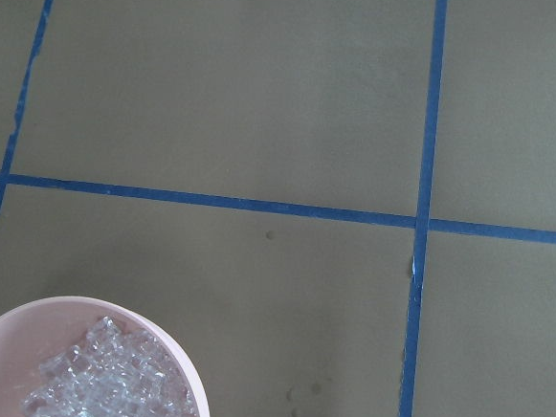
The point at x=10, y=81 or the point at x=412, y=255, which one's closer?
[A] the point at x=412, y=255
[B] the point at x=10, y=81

A

